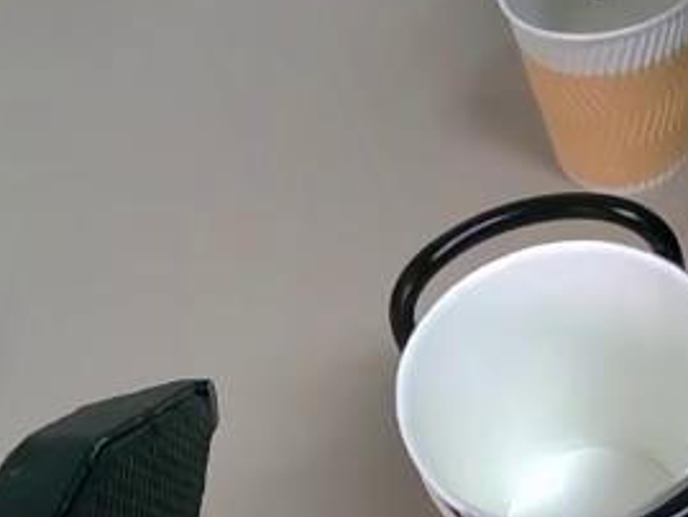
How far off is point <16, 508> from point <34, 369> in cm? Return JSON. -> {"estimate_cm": 35.4}
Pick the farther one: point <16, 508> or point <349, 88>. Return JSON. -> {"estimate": "point <349, 88>"}
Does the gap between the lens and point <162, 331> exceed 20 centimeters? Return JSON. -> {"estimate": true}
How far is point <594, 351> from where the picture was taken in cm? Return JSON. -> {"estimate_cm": 25.1}
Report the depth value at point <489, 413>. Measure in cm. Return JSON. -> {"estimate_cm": 25.6}
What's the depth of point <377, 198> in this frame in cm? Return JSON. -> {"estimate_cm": 41.2}
